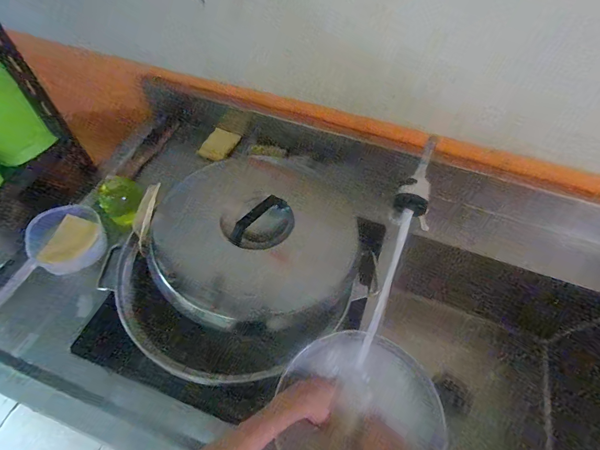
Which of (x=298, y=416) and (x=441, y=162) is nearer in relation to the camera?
(x=298, y=416)

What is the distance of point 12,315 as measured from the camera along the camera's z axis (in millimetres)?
633

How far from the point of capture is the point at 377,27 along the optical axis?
698 millimetres

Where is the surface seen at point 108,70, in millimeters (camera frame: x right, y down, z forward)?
(-449, -362, 784)

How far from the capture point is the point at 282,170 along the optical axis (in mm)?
866

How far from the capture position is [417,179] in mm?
501

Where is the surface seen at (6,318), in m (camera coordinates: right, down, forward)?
(-0.554, 0.176, 0.630)

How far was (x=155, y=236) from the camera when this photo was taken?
71.0cm

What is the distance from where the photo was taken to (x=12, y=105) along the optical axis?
2.149ft

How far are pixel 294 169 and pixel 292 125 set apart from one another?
0.366 feet

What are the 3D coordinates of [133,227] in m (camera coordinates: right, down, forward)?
(-0.350, 0.005, 0.701)

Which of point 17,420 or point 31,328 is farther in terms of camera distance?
point 17,420

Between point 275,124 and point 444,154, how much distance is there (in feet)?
1.35

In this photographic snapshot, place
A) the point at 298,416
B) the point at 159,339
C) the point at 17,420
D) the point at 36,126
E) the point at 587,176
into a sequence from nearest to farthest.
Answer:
the point at 298,416 → the point at 159,339 → the point at 36,126 → the point at 587,176 → the point at 17,420

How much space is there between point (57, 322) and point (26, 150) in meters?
0.39

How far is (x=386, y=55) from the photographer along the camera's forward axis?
2.383 feet

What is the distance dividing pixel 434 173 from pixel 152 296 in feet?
2.31

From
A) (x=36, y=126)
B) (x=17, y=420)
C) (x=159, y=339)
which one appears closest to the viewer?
(x=159, y=339)

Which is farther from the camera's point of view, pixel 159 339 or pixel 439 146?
pixel 439 146

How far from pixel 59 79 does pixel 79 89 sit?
0.04 meters

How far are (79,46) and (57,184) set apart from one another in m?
0.36

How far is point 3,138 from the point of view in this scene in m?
0.69

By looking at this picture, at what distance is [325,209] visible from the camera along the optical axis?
2.862 ft
